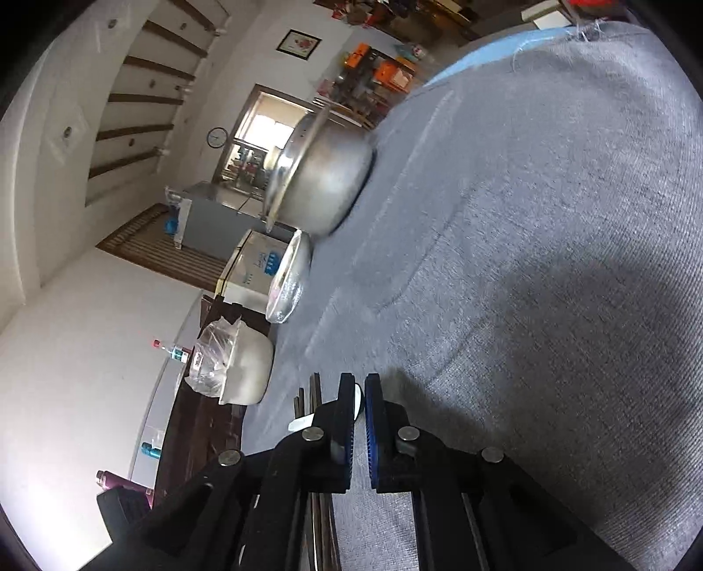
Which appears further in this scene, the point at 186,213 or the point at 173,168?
the point at 173,168

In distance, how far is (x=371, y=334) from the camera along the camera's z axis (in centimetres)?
18.1

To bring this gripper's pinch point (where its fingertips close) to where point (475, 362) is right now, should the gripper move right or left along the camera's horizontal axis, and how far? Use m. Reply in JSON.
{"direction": "right", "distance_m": 0.046}

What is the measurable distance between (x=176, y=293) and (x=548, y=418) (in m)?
2.72

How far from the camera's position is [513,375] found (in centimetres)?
8.0

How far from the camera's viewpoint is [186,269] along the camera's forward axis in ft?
8.00

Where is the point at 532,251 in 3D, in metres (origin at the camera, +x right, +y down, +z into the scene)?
(0.068, -0.023, 0.086)

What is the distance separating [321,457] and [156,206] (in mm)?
4480

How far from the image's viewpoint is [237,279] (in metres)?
1.70

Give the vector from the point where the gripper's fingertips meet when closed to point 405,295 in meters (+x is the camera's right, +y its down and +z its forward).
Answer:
(0.028, -0.045, 0.030)

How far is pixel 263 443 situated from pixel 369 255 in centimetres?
32.2

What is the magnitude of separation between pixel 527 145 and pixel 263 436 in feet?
1.50

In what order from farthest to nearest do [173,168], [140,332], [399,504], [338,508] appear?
1. [173,168]
2. [140,332]
3. [338,508]
4. [399,504]

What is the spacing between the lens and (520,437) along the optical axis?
69mm

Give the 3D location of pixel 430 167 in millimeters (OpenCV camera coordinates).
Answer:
(57, -110, 182)

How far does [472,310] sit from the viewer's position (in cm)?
10.8

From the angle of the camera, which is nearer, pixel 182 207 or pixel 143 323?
pixel 143 323

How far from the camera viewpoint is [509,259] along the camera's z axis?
9.7 centimetres

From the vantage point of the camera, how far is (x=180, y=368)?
5.369 ft

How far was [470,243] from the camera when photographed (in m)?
0.12

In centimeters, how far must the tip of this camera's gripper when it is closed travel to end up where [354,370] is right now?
5.8

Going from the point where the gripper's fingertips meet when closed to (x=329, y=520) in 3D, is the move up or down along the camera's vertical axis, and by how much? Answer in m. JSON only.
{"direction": "down", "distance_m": 0.104}

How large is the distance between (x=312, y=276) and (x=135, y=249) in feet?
9.85

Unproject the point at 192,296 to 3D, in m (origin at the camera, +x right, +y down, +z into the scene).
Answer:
(-1.551, -0.127, 2.228)

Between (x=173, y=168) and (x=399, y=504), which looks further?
(x=173, y=168)

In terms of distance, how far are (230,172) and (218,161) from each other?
31.1 centimetres

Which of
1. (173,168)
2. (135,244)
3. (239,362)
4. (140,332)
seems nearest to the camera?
(239,362)
